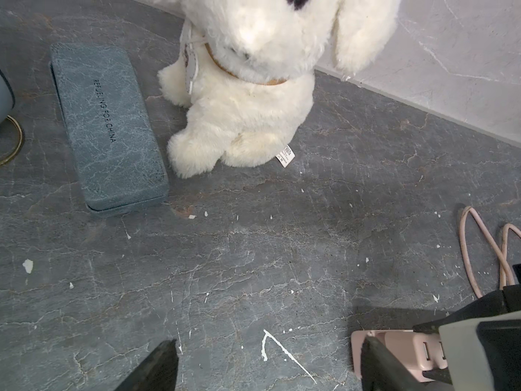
To bring the fingertips to the blue-grey case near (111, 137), the gripper must move 0.139 meters to the left, 0.044 meters up and 0.164 meters forward.
